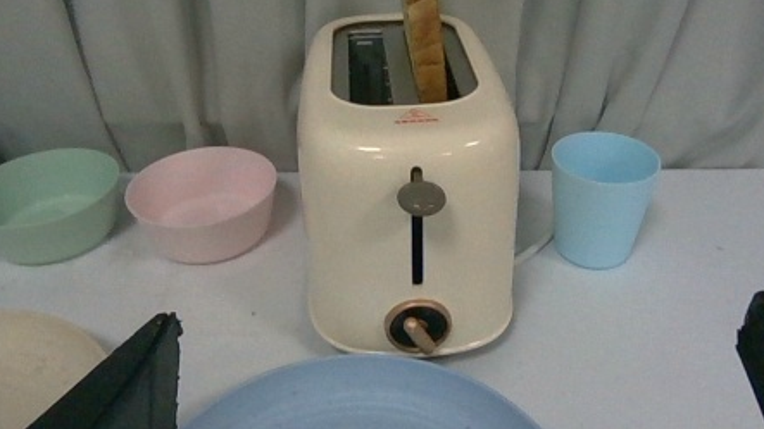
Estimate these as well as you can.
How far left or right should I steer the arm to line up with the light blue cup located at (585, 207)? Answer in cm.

right by 13.7

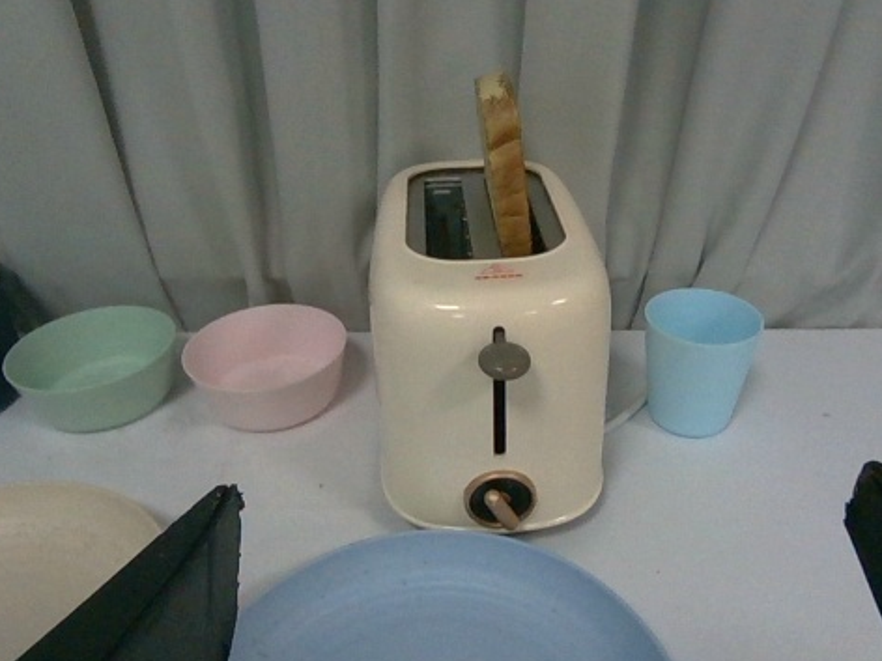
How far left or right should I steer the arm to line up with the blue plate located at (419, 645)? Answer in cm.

left by 2.6

